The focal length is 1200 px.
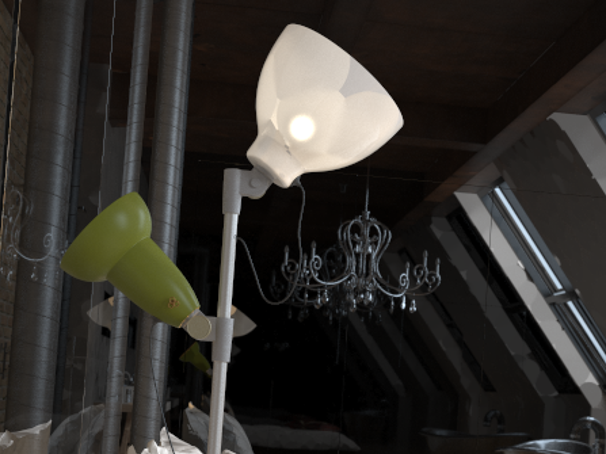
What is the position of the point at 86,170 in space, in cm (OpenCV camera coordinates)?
(-53, -14, 299)

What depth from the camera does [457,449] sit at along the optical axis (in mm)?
5625

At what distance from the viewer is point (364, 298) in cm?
569

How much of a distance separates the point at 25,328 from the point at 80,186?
2.46ft

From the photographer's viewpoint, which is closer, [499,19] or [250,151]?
[250,151]

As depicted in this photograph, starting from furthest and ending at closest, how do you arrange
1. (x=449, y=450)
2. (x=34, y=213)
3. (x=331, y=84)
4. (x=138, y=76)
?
1. (x=449, y=450)
2. (x=138, y=76)
3. (x=34, y=213)
4. (x=331, y=84)

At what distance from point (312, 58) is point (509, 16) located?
410 centimetres

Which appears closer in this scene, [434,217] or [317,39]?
[317,39]

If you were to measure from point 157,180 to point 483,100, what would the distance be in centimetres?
162

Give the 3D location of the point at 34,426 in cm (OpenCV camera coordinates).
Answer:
(-53, 40, 239)

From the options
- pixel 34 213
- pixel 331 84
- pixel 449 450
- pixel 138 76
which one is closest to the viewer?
pixel 331 84

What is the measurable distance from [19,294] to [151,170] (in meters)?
3.39

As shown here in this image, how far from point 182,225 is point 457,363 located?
145 cm

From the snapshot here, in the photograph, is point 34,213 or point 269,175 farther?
point 34,213

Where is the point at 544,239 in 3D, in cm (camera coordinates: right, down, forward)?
(117, 6, 578)

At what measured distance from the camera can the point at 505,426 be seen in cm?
565

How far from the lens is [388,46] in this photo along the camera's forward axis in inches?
230

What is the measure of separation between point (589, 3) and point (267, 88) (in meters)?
4.26

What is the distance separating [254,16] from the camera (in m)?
5.82

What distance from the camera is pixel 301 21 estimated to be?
5.83m

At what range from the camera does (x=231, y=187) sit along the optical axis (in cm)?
207

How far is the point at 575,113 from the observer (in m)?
5.88

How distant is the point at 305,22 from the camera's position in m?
5.83
